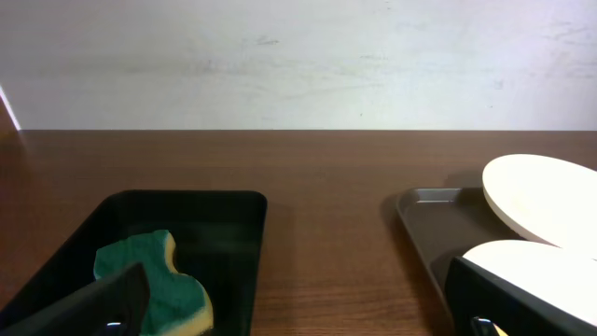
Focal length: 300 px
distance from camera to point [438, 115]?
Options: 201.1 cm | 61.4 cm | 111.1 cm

61.4 cm

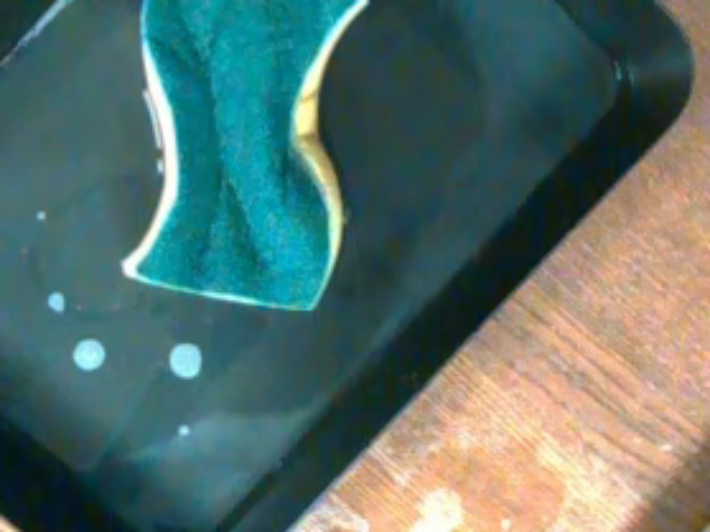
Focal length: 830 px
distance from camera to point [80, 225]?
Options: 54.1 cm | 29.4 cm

29.4 cm

